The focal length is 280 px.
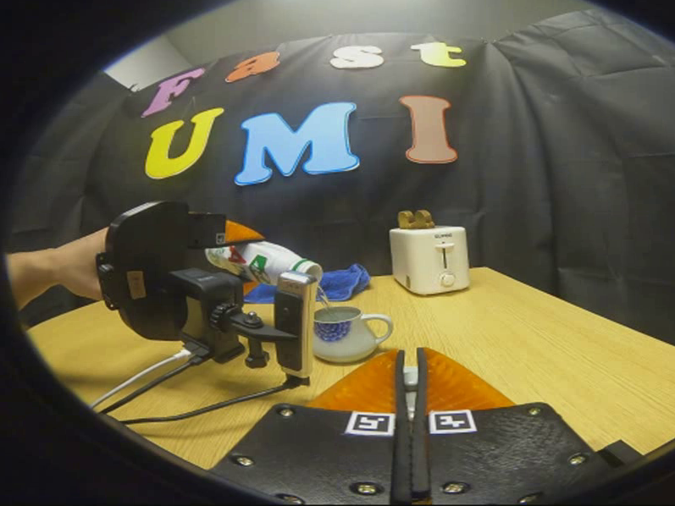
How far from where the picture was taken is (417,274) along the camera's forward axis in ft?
1.72

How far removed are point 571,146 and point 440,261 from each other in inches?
20.33

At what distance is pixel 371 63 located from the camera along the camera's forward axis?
722 mm

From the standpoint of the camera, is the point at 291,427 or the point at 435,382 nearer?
the point at 291,427

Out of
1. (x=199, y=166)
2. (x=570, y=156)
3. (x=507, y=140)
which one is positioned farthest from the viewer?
(x=199, y=166)

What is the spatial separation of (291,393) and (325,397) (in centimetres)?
17.1

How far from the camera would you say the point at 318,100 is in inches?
28.39

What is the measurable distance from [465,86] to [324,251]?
2.488 ft

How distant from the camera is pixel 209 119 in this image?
0.74 metres

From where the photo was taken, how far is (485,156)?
69.2cm

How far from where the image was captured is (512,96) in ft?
2.01

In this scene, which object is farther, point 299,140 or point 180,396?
point 299,140

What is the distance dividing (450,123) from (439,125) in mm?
40

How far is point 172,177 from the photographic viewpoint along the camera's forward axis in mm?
753

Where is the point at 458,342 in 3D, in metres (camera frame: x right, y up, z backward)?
(0.139, -0.117, -0.286)

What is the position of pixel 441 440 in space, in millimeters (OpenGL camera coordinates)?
(25, -55, -52)

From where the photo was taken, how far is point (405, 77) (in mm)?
707
